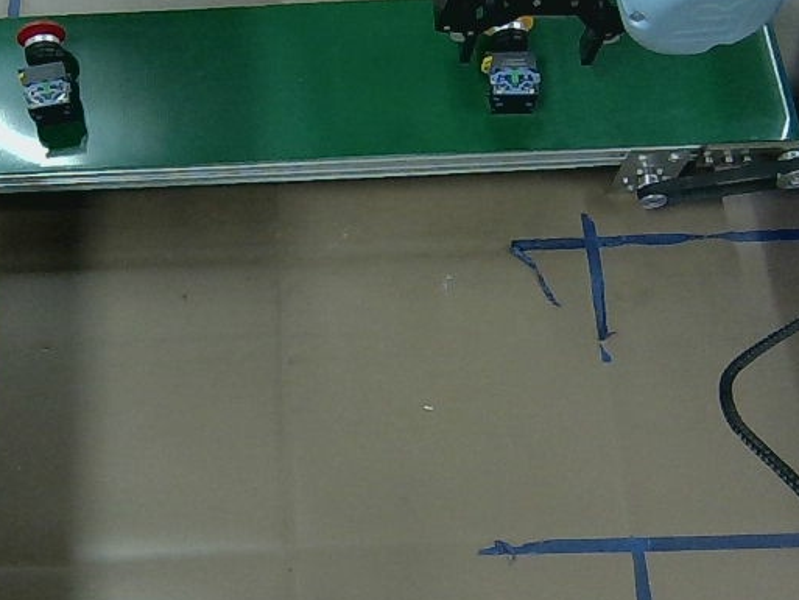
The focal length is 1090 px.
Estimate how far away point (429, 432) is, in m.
0.819
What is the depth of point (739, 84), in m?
0.846
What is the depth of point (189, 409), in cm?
83.4
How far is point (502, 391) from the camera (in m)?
0.830
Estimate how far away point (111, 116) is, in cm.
86.9
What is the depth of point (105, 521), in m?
0.802
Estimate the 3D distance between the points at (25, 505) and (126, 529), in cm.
7.9
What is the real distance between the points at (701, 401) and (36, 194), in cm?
54.9
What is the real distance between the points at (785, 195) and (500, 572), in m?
0.385
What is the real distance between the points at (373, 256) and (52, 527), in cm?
32.6
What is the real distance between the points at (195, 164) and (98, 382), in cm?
18.6
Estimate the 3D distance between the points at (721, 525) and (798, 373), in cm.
14.0
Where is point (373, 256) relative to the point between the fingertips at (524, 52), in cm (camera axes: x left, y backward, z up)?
10.9, -5.3, -15.4
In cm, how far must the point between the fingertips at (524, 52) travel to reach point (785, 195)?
25.0
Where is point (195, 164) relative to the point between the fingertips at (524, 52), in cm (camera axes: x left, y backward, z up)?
25.1, -2.3, -8.3
